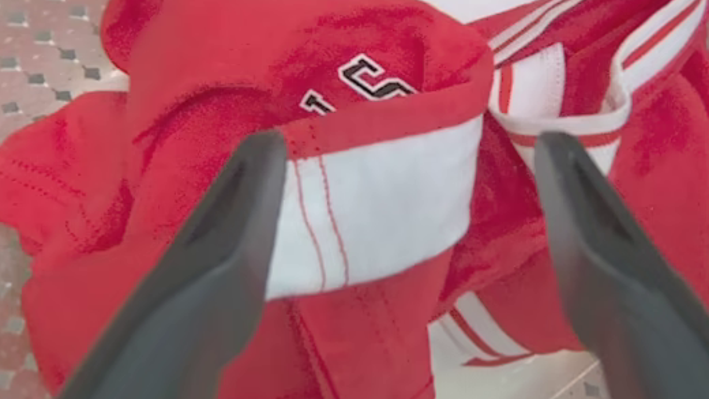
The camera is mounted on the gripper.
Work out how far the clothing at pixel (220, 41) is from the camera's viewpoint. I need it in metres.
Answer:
Looks like 0.161 m.
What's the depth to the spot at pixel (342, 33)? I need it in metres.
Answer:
About 0.157 m.
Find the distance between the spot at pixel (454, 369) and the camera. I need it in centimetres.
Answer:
About 25.4 cm from the camera.
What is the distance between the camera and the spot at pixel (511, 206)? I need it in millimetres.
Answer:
Estimated at 165 mm.
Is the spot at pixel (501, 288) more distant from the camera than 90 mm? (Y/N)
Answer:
Y
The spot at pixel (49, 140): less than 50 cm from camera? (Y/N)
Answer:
Y
